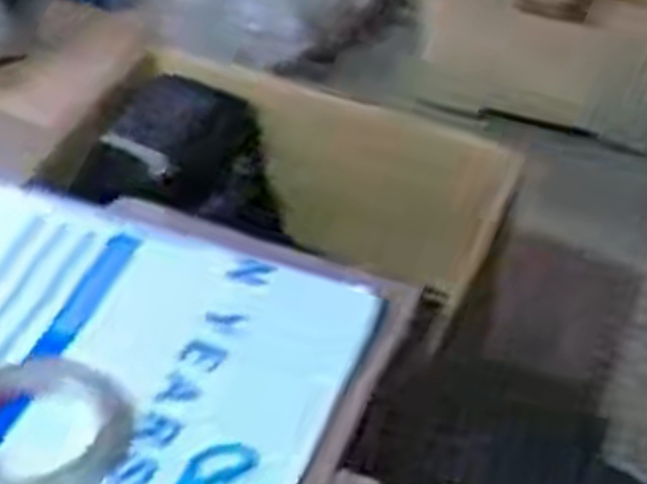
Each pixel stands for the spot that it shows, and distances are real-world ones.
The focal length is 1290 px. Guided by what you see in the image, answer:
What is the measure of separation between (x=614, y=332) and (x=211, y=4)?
655mm

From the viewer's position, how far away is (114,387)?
0.749 meters

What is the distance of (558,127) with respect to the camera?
1.644m

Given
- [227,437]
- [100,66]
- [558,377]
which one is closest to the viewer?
[227,437]

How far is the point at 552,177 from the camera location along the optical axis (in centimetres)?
168.0

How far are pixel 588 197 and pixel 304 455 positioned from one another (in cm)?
105.2

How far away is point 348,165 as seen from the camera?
114.0 cm

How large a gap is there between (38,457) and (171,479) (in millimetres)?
73

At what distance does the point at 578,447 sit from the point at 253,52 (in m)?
0.698

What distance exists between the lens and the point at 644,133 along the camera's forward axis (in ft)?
5.394

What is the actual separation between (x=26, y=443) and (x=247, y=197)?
496 millimetres

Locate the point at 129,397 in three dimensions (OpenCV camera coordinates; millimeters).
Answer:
(-111, 89, 750)

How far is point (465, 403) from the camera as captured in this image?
1.265 metres

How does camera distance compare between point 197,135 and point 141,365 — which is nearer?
point 141,365

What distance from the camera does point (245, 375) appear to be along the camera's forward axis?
76.6cm

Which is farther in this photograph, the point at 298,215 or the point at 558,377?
the point at 558,377

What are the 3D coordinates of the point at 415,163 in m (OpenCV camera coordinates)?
(0.080, -0.068, 1.119)

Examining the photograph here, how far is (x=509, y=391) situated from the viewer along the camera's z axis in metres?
1.320

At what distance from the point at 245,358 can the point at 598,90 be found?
94.1 cm

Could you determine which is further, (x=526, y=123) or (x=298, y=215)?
(x=526, y=123)

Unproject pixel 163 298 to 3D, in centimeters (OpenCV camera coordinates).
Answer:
(-9.8, 3.4, 80.1)

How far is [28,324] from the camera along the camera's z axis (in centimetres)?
85.0

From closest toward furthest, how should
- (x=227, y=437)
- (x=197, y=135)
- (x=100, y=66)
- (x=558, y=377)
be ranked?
(x=227, y=437), (x=197, y=135), (x=558, y=377), (x=100, y=66)
